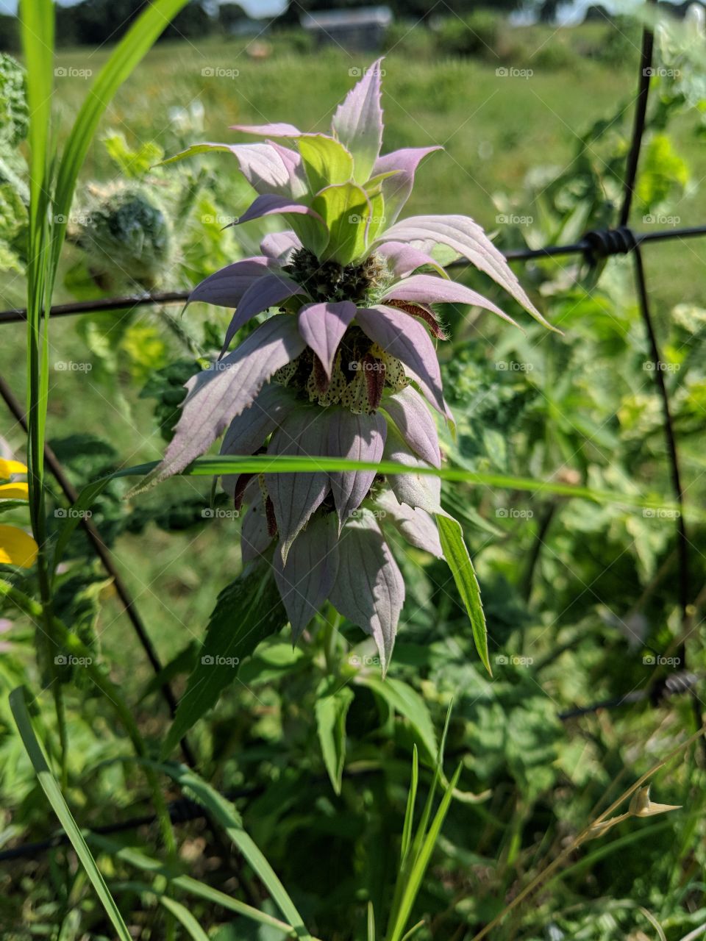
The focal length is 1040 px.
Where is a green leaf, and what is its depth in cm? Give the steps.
Location: (228, 644)
Endpoints: (164, 755), (271, 567)
Apparent size = √((271 − 164)² + (755 − 567)²) = 216 px
Physical size ≈ 4.2 cm
Distance = focal length × physical size ÷ apparent size = 1040 × 4.2 ÷ 216 = 20.2 cm
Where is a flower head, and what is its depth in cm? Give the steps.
Location: (335, 359)
Endpoints: (298, 631), (377, 62)
Apparent size = √((377 − 298)² + (631 − 62)²) = 574 px
Physical size ≈ 10.1 cm
Distance = focal length × physical size ÷ apparent size = 1040 × 10.1 ÷ 574 = 18.3 cm
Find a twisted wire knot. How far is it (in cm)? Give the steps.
Location: (609, 242)
Endpoints: (587, 247), (635, 238)
Apparent size = √((635 − 587)² + (247 − 238)²) = 49 px
Physical size ≈ 1.3 cm
Distance = focal length × physical size ÷ apparent size = 1040 × 1.3 ÷ 49 = 27.6 cm
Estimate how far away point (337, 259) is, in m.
0.180
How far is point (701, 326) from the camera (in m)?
0.325
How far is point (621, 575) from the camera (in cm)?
34.9
